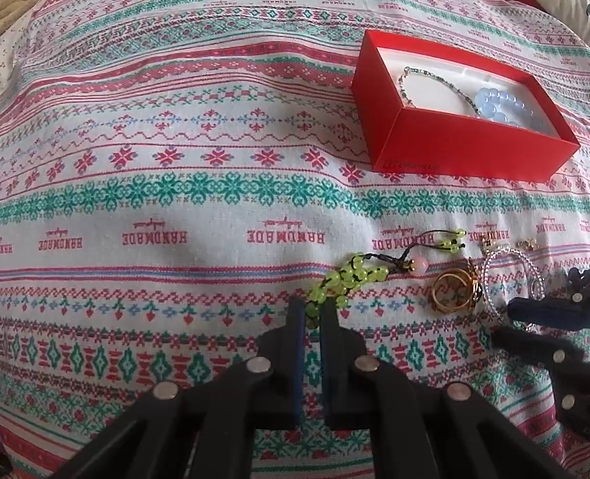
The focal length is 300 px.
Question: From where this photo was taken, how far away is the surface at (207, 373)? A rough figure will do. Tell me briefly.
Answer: The camera is 12 centimeters from the surface at (207, 373).

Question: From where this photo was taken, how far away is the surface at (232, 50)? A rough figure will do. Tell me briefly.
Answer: The camera is 21 centimeters from the surface at (232, 50).

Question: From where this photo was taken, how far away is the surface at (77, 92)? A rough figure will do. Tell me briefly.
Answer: The camera is 18 centimeters from the surface at (77, 92).

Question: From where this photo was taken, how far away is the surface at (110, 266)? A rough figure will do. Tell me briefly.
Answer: The camera is 14 centimeters from the surface at (110, 266).

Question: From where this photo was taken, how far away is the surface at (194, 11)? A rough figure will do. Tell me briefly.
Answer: The camera is 22 centimeters from the surface at (194, 11).

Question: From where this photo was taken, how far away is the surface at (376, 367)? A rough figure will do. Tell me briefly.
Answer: The camera is 7 centimeters from the surface at (376, 367).

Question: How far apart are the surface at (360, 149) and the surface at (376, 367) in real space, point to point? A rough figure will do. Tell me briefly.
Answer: About 15 centimeters, straight-line.

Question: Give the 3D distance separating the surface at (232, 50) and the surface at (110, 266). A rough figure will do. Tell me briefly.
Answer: It's about 19 centimeters.

